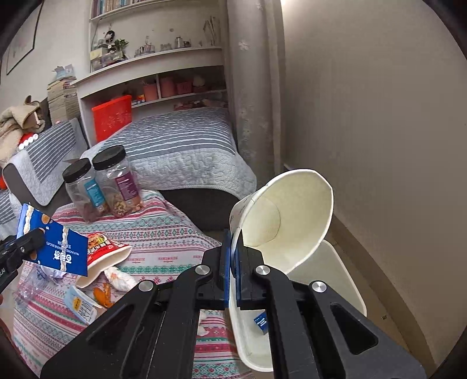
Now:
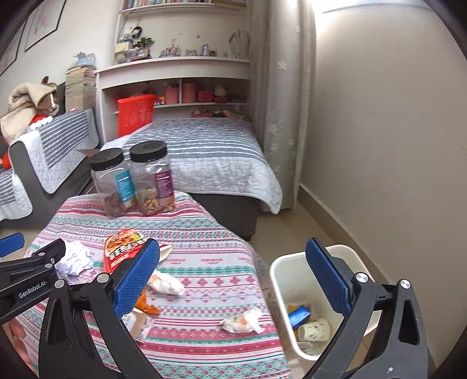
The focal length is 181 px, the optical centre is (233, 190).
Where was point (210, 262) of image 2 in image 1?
[166, 261]
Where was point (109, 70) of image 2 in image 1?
[85, 79]
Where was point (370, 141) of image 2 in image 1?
[352, 115]
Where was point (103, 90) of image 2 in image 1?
[82, 99]
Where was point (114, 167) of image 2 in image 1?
[82, 177]
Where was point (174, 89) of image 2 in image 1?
[152, 85]
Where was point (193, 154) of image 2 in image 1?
[156, 151]
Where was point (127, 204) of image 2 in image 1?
[100, 209]
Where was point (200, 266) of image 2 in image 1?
[156, 265]
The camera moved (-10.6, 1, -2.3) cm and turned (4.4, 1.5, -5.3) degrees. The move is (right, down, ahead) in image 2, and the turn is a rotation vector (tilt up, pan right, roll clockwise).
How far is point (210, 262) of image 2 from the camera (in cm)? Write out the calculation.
In image 1: (166, 261)
Lens distortion: too large to triangulate
Estimated depth ≈ 31.7 cm
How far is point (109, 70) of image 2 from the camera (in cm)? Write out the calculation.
In image 1: (85, 79)
Lens distortion: too large to triangulate
Estimated depth ≈ 62.2 cm
